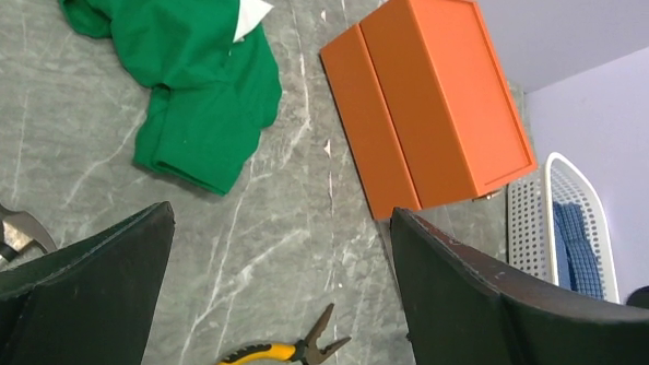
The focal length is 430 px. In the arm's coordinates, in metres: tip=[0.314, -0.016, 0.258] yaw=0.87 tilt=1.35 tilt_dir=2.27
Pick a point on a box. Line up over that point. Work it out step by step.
Box: pixel (431, 95)
Going straight down, the gripper lands at: (100, 284)
Gap right in the picture ≈ 0.256 m
Gap up in the picture ≈ 0.202 m
Picture right, in the arm's axes = (cos(yaw), sin(yaw)) = (cos(0.87), sin(0.87)) = (0.645, 0.764)
Picture up, in the arm's axes = (-sin(yaw), cos(yaw)) = (-0.764, 0.645)
Move = gap right × picture right + gap up × picture up = 0.256 × (0.645, 0.764) + 0.202 × (-0.764, 0.645) = (0.011, 0.326) m
New position = tip + move = (0.314, -0.016) + (0.011, 0.326) = (0.325, 0.310) m
Distance to move = √(0.011² + 0.326²) = 0.326 m
Lined up before the move (within 0.02 m)? 0.326 ≥ 0.02, so no
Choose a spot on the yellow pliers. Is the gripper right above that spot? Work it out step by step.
Yellow pliers: pixel (284, 357)
Going straight down, the gripper lands at: (100, 284)
Gap right in the picture ≈ 0.170 m
Gap up in the picture ≈ -0.051 m
Picture right, in the arm's axes = (cos(yaw), sin(yaw)) = (cos(0.87), sin(0.87)) = (0.645, 0.764)
Picture up, in the arm's axes = (-sin(yaw), cos(yaw)) = (-0.764, 0.645)
Move = gap right × picture right + gap up × picture up = 0.170 × (0.645, 0.764) + (-0.051) × (-0.764, 0.645) = (0.149, 0.097) m
New position = tip + move = (0.314, -0.016) + (0.149, 0.097) = (0.463, 0.081) m
Distance to move = √(0.149² + 0.097²) = 0.178 m
Lined up (within 0.02 m)? 0.178 ≥ 0.02, so no
